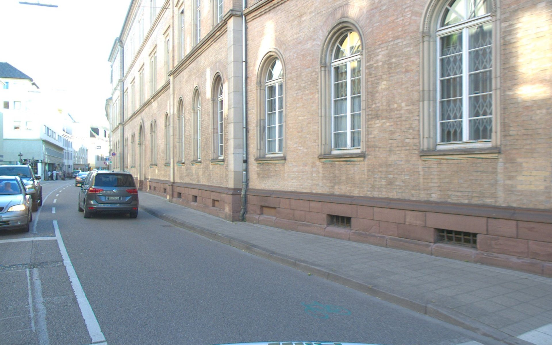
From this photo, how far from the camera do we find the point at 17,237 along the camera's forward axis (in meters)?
11.3

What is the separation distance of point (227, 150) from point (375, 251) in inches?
291

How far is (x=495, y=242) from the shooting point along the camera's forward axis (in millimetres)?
7387

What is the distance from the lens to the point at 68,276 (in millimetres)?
7023

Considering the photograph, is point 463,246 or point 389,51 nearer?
point 463,246

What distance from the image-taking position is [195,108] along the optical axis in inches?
743

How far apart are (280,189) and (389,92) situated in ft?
14.4

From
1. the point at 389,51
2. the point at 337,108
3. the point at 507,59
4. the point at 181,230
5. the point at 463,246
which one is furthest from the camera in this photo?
the point at 181,230

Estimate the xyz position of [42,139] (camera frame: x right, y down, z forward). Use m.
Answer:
(-38.45, -4.72, 74.97)

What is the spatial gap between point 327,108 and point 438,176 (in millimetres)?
3508

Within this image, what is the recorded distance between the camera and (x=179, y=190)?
21.1 metres

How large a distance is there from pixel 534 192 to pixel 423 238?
2121 mm

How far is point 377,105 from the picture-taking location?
31.0 feet

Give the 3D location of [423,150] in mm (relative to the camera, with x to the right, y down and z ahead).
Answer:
(2587, -336, 8427)

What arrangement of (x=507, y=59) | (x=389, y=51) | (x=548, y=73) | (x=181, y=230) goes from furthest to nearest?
1. (x=181, y=230)
2. (x=389, y=51)
3. (x=507, y=59)
4. (x=548, y=73)

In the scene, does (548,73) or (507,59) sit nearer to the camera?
(548,73)

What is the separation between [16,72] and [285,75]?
7627 centimetres

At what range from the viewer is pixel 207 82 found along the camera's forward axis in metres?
16.8

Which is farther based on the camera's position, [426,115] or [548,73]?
[426,115]

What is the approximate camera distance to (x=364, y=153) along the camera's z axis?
9.74 meters

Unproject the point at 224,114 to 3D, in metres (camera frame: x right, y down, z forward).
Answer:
(-1.79, -1.68, 14.92)

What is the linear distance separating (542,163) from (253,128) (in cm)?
840

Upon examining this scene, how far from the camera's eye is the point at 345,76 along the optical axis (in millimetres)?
11013
